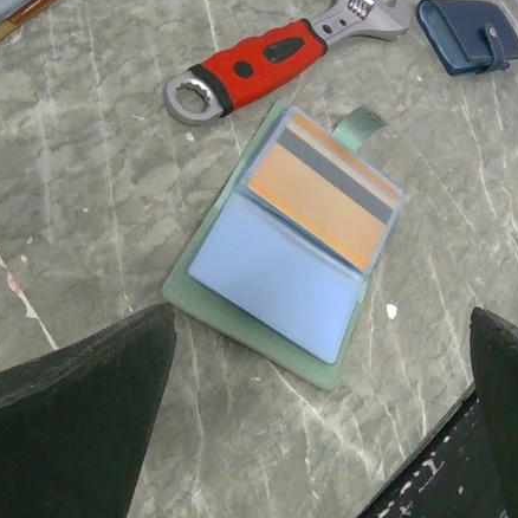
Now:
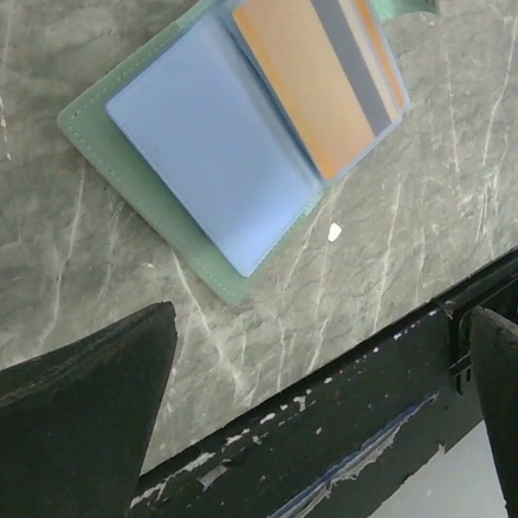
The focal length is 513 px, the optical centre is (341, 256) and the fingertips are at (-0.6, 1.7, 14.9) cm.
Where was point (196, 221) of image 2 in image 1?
[278, 332]
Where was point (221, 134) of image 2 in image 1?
[271, 264]
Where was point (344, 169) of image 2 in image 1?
[373, 258]
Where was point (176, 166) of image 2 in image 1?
[248, 295]
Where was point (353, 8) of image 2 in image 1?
[330, 151]
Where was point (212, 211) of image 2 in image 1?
[286, 319]
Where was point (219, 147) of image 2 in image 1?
[273, 273]
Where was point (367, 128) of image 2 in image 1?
[377, 222]
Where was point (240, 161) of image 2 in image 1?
[292, 278]
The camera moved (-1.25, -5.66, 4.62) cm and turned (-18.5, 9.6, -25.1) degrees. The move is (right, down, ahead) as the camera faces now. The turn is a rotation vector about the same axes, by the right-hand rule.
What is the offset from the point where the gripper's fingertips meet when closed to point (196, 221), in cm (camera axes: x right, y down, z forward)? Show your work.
In image 1: (278, 332)
Lens distortion: small
Corrected for the turn = (278, 332) rotated by (18.5, -9.6, 25.1) degrees = (198, 114)
Parallax in y = 114 - 221 = -107 px
Pixels from centre = 114 - 256 = -142 px
Depth = (focal length * move down - pixels from centre * move ahead) / parallax = (513 * (-5.66) - (-142) * 4.62) / (-107) = (-2903.58 - (-656.04)) / (-107) = -2247.54 / (-107) = 21.0 cm
Right of the camera = (x - centre x) * depth / focal length = (196 - 341) * 21.0 / 513 = -5.9 cm
Down from the camera = (y - centre y) * depth / focal length = (221 - 256) * 21.0 / 513 = -1.4 cm
From the fingertips = (right, down, depth) - fingertips = (-5.9, -1.4, 21.0) - (-0.6, 1.7, 14.9) = (-5.3, -3.1, 6.1) cm
Between the fingers? no
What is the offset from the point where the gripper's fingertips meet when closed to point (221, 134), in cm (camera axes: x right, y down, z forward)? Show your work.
In image 1: (271, 264)
Lens distortion: small
Corrected for the turn = (271, 264) rotated by (18.5, -9.6, 25.1) degrees = (218, 41)
Parallax in y = 41 - 134 = -93 px
Pixels from centre = 41 - 256 = -215 px
Depth = (focal length * move down - pixels from centre * move ahead) / parallax = (513 * (-5.66) - (-215) * 4.62) / (-93) = (-2903.58 - (-993.3)) / (-93) = -1910.28 / (-93) = 20.5 cm
Right of the camera = (x - centre x) * depth / focal length = (221 - 341) * 20.5 / 513 = -4.8 cm
Down from the camera = (y - centre y) * depth / focal length = (134 - 256) * 20.5 / 513 = -4.9 cm
From the fingertips = (right, down, depth) - fingertips = (-4.8, -4.9, 20.5) - (-0.6, 1.7, 14.9) = (-4.2, -6.6, 5.6) cm
Between the fingers? no
